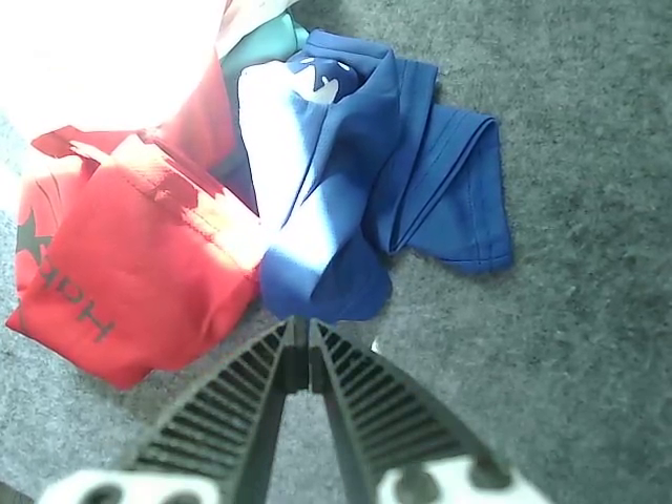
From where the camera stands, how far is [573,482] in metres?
0.26

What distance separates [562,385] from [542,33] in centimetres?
20.0

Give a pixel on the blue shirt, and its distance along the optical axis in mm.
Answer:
[358, 179], 235 mm

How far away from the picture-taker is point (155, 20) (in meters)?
0.20

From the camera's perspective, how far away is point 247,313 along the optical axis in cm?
28.9

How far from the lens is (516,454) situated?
10.39 inches

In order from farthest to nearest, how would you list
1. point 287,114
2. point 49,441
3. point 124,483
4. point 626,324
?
point 49,441, point 626,324, point 287,114, point 124,483

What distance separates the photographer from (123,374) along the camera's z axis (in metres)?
0.24

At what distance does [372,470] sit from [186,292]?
175mm

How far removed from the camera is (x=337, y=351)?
0.12 meters

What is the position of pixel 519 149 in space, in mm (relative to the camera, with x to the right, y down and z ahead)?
(105, -59, 272)

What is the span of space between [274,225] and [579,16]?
0.22 meters

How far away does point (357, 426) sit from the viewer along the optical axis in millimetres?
89

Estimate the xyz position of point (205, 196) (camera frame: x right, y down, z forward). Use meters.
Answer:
(-0.061, -0.026, 0.222)

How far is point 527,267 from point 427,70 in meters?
0.12

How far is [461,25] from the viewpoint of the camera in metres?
0.28

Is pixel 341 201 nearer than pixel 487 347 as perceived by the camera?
Yes

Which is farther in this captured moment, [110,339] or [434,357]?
[434,357]
